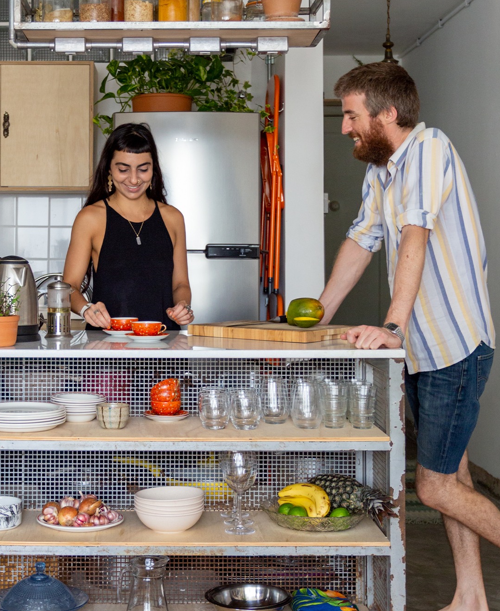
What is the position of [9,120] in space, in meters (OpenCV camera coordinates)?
(-1.22, -0.93, 4.78)

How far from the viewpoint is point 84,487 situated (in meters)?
2.93

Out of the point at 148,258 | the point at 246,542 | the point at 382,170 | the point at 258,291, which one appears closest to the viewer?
the point at 246,542

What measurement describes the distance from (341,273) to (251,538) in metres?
1.11

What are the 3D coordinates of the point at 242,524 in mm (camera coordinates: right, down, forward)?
(-22, 627, 2697)

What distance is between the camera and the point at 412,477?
5635mm

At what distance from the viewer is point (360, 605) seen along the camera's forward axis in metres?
2.94

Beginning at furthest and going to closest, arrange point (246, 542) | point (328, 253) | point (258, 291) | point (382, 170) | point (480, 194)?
point (328, 253) → point (480, 194) → point (258, 291) → point (382, 170) → point (246, 542)

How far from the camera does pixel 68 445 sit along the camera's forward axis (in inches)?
102

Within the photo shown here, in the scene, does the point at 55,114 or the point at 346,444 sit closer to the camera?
the point at 346,444

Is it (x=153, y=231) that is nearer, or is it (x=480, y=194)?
(x=153, y=231)

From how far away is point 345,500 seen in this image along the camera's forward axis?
108 inches

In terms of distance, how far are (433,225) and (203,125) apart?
2032 mm

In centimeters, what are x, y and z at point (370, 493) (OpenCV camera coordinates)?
(35, 54, 274)

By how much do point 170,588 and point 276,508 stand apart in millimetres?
462

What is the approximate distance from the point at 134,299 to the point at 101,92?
1.69 meters

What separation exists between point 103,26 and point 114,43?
0.77ft

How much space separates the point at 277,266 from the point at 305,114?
0.77 m

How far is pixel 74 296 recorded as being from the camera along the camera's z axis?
3.58m

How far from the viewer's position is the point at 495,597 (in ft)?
11.7

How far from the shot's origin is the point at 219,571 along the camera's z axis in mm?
2998

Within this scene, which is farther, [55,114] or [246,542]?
[55,114]

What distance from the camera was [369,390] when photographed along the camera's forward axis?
2.73 m
